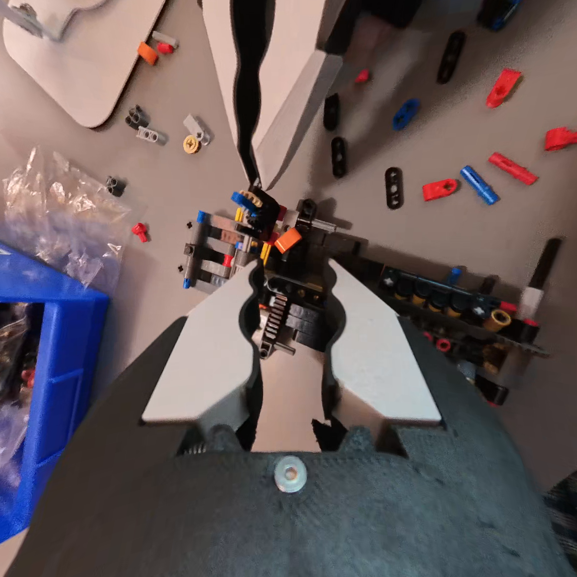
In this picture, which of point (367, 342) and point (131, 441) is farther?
point (367, 342)

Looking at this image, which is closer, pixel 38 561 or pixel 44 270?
pixel 38 561

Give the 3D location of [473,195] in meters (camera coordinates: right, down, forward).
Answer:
(0.100, -0.050, 0.141)

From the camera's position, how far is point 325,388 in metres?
0.075

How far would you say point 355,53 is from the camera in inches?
4.07

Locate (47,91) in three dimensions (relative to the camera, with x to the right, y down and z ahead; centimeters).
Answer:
(-21.5, -17.6, 24.4)

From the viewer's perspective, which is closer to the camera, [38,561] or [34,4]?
[38,561]

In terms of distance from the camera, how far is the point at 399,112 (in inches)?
5.79

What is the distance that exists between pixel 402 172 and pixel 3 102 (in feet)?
1.272

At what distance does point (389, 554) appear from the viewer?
40 mm

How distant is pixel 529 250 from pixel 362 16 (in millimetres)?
130

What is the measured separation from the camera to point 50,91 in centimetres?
24.3

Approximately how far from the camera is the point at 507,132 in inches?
5.27

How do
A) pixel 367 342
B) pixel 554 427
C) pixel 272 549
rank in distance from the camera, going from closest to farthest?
pixel 272 549 < pixel 367 342 < pixel 554 427

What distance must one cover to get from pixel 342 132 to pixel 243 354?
0.150m

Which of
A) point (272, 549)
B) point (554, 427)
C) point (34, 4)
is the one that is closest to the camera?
point (272, 549)

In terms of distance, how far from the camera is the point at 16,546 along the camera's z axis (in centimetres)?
32.7

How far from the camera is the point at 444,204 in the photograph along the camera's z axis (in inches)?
5.74

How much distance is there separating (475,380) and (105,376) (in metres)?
0.291

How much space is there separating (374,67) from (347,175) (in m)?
0.061

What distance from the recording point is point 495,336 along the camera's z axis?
11.1 cm

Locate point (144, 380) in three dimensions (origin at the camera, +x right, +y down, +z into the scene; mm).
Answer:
(-38, 25, 72)

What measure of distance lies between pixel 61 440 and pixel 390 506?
28.7cm
